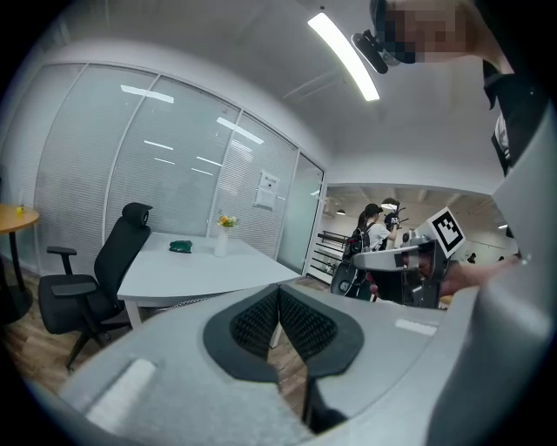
Based on this photo, what's the distance between the spot at pixel column 381, row 138 and the table seen at column 200, row 266?
(A) 3.42 m
(B) 2.35 m
(A) 3.42 m
For this image, determine the depth of the spot at pixel column 300, row 142.
(A) 3.80 m
(B) 6.78 m
(C) 12.10 m
(D) 2.13 m
(D) 2.13 m
In this photo, does the table seen at column 200, row 266 lie less than 1.7 m from the point the shot was taken from?
(A) Yes
(B) No
(A) Yes
